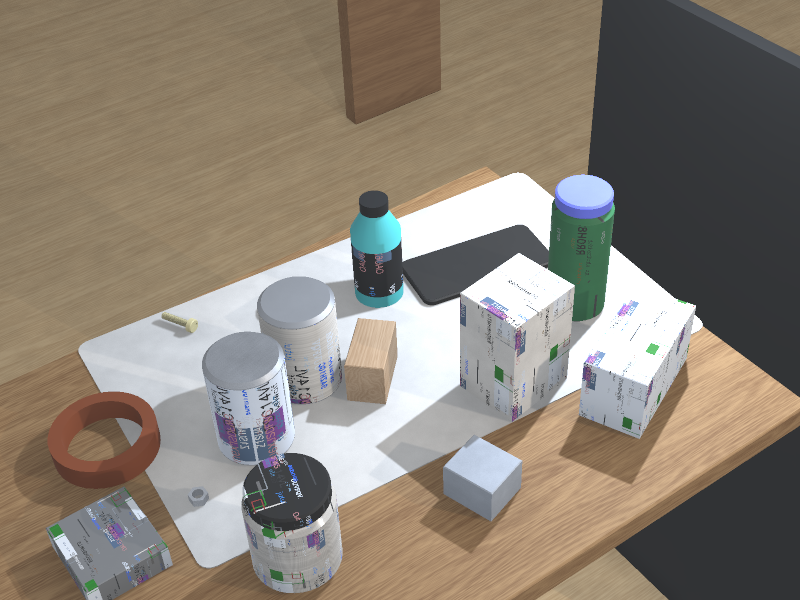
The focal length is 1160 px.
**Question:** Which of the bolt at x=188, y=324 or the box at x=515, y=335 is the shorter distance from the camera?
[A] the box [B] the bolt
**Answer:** A

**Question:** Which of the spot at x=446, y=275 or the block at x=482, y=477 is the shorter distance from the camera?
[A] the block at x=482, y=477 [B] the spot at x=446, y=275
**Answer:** A

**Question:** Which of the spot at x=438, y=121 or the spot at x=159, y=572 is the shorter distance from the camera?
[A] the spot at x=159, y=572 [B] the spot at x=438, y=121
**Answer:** A

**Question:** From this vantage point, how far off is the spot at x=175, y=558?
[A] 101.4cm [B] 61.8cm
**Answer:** A

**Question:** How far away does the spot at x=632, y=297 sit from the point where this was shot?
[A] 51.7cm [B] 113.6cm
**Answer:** B

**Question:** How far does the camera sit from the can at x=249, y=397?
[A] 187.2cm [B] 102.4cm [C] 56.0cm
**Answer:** B

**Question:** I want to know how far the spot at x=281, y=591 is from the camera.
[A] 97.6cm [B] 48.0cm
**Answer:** A

